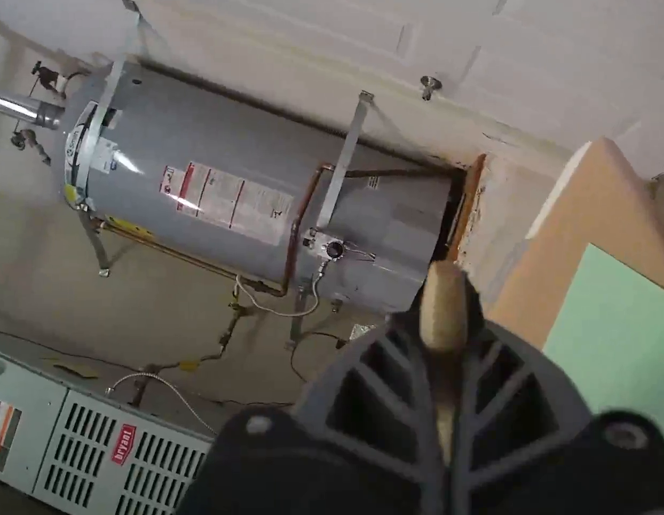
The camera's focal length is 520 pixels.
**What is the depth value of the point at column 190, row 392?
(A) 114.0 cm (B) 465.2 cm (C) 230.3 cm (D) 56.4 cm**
(C) 230.3 cm

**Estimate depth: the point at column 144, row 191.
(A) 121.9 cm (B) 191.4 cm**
(B) 191.4 cm

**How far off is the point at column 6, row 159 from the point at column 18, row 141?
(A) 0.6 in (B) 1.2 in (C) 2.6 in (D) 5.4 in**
(D) 5.4 in

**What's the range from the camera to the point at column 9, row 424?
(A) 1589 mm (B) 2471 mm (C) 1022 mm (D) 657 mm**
(A) 1589 mm

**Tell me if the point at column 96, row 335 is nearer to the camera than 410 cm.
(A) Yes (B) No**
(A) Yes

